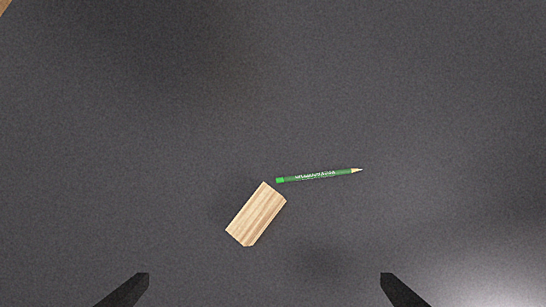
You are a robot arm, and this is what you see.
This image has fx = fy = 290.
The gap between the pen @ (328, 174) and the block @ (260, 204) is 1.2 cm.
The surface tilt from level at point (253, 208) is 0°.
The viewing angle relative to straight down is 18°.
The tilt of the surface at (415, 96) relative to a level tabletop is 0°.
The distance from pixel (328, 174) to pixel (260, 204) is 11.5 cm.
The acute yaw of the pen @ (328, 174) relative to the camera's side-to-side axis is 6°.
